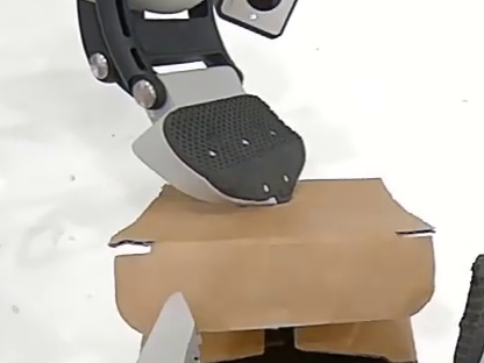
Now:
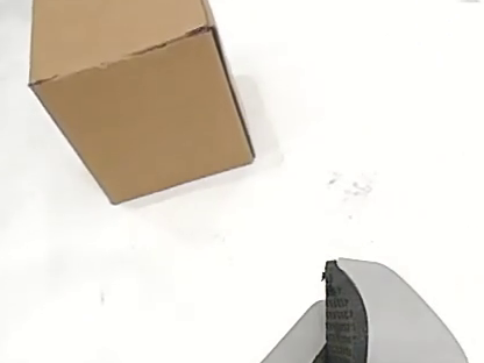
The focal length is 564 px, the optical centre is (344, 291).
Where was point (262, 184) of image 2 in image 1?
out of view
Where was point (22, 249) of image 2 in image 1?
out of view
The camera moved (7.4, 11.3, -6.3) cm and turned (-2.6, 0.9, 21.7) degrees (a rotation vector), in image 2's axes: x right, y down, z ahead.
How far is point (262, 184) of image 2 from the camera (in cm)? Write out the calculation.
In image 1: out of view, so can't triangulate
Estimated depth ≈ 29.8 cm
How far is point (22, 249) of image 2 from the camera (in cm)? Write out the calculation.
In image 1: out of view, so can't triangulate
Estimated depth ≈ 29.9 cm
